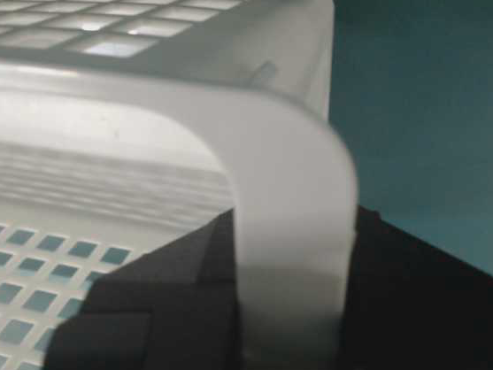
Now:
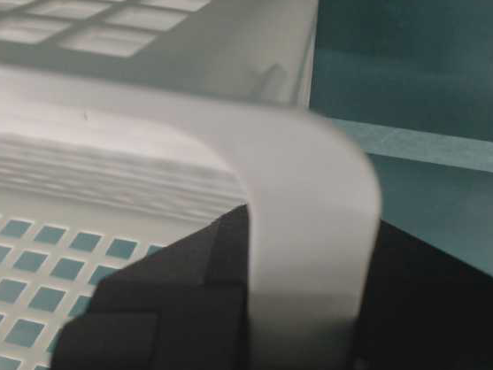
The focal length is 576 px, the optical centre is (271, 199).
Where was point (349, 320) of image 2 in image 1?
moved
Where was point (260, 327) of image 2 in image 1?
moved
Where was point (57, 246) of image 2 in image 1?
out of view
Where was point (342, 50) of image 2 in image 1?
hidden
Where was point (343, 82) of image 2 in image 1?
hidden
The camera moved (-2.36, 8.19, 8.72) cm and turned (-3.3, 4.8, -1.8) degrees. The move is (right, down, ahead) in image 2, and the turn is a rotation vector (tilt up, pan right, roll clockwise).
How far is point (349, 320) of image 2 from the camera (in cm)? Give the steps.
Match in image 1: it moved, so can't triangulate
Estimated depth ≈ 9.4 cm
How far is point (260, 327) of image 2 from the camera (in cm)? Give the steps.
Match in image 1: it moved, so can't triangulate
Estimated depth ≈ 9.7 cm
